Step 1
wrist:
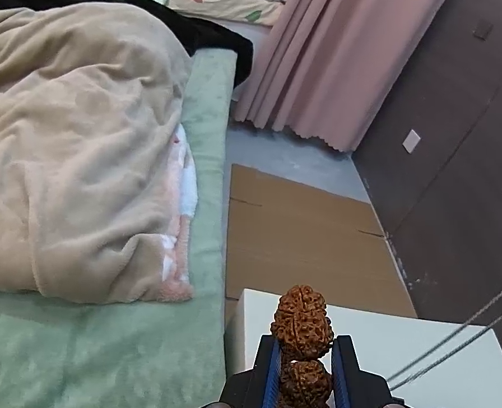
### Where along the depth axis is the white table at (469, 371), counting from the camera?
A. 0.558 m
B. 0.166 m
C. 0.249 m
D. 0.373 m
D

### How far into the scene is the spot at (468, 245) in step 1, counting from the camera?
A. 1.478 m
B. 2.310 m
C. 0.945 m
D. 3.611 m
C

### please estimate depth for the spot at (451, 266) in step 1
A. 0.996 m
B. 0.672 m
A

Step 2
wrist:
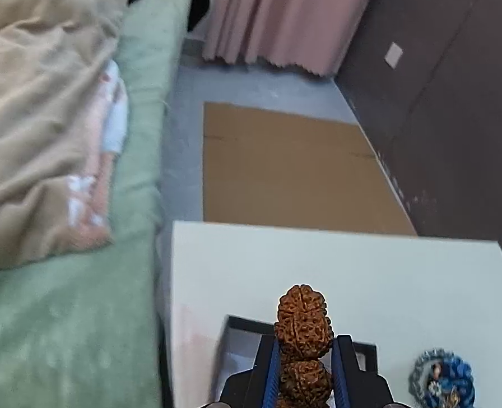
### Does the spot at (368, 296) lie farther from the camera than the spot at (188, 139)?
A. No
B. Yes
A

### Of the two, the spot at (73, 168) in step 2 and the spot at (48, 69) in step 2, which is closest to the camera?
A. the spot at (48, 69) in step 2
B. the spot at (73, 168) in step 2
B

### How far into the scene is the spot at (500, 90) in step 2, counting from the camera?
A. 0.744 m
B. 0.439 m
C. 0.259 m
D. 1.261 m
A

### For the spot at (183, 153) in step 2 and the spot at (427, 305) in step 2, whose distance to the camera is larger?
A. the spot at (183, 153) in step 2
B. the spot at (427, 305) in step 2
A

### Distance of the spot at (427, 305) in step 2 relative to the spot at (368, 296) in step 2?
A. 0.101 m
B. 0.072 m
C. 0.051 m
B

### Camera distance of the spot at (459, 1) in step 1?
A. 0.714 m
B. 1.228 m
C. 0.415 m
B

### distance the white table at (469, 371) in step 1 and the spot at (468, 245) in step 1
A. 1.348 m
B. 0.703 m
B

